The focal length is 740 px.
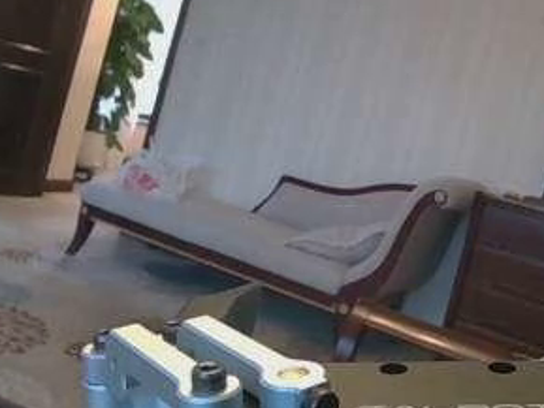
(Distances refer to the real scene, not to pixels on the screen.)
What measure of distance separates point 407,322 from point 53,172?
3803 millimetres

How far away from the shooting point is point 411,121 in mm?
3956

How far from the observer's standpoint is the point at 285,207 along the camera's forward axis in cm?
420.9

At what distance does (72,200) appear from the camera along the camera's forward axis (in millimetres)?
5228

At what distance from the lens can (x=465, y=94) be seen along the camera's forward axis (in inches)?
150.11

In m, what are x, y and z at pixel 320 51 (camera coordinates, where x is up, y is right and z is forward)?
(0.874, 0.281, 4.205)

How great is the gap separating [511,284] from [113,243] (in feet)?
7.615

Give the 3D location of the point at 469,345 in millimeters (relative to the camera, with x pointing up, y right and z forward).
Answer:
(-364, 510, 1901)

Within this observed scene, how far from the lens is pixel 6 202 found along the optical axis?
478.9 cm

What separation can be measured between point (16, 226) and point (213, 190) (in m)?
1.070

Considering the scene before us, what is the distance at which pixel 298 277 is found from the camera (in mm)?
3437

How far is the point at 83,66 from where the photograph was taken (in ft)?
17.006

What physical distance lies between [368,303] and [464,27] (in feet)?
7.528

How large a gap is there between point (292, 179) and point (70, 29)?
1.840 m

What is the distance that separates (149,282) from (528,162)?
1.996 metres

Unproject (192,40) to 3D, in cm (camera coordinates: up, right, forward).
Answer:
(100.7, -47.6, 459.8)

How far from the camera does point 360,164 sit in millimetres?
4093

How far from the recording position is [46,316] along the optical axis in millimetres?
3133
